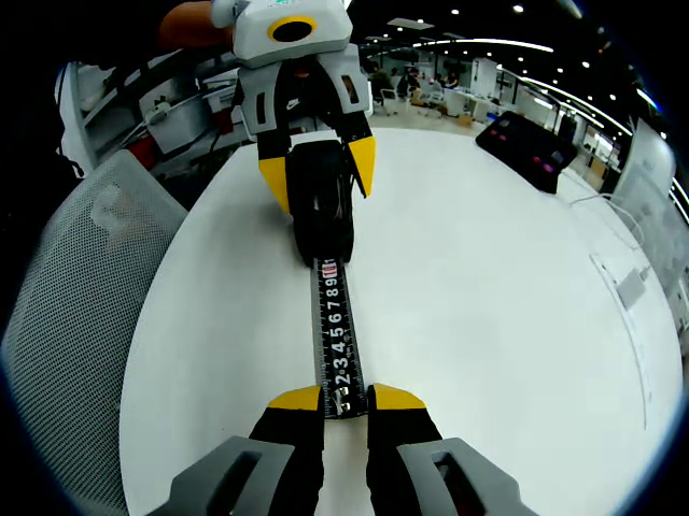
Find how much deeper the surface at (462, 291) is than the surface at (483, 420) in this image. Answer: The gap is 6.2 centimeters.
depth from camera for the surface at (477, 247) Answer: Roughly 19.4 centimeters from the viewpoint.
Is the surface at (393, 85) less than 100 centimeters from the camera? (yes/no) Answer: no
Which is at less depth: the black tape measure case at (320, 209) or the surface at (190, 224)? Answer: The closer one is the black tape measure case at (320, 209).
how far away is the surface at (321, 286) from the camera in this shot Answer: Its depth is about 15.9 centimeters.
For this image, is the surface at (406, 362) less than 20 centimeters away from the camera? (yes/no) Answer: yes
Between the black tape measure case at (320, 209) and the surface at (321, 286), how far is it? Answer: Straight line: 5.5 centimeters.
